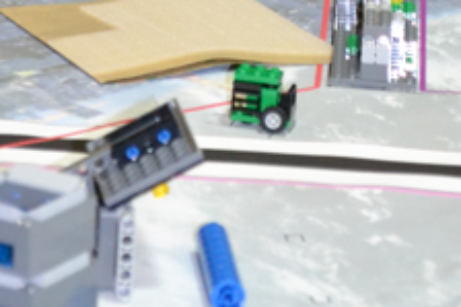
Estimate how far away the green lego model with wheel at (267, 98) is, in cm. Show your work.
Endpoints: (263, 65), (263, 130)
True size ≈ 3.7 cm
Size in pixels = 130 − 65 = 65 px
Focal length ≈ 2700 px
Distance = focal length × true size ÷ size in pixels = 2700 × 3.7 ÷ 65 = 153.7 cm
